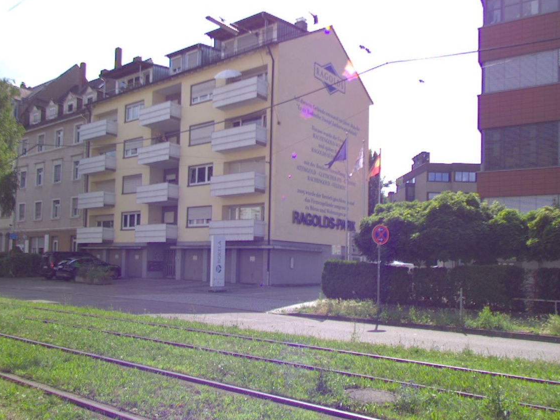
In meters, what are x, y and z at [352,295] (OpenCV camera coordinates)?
(2.86, 3.31, 19.62)

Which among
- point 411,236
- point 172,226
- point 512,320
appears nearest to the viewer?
point 512,320

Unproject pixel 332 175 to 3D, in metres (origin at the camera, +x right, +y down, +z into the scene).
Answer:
(3.73, -2.35, 35.73)

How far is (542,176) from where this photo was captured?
29.8 meters

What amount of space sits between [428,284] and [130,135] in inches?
1131

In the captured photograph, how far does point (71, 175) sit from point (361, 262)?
31.3 meters

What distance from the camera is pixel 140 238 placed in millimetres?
35809

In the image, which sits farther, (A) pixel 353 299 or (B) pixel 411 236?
(A) pixel 353 299

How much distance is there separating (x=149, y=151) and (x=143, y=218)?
4.98 metres

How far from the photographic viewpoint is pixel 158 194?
115 feet

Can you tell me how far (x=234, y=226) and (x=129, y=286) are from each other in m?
7.62

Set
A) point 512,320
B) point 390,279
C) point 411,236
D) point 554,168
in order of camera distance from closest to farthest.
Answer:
point 512,320, point 411,236, point 390,279, point 554,168

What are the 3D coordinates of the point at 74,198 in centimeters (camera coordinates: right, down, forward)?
(-1809, -97, 4346)

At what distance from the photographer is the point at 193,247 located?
33.7 m

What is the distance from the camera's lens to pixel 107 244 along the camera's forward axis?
39.2 m

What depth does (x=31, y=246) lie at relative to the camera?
47796 millimetres

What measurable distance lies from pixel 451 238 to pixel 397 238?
1.76 m

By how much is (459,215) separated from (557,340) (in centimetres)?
618

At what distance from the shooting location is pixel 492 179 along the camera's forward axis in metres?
31.1

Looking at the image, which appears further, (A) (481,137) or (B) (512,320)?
(A) (481,137)

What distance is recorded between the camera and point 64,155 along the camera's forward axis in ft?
148

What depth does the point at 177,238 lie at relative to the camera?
34.9 metres

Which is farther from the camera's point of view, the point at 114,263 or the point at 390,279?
the point at 114,263
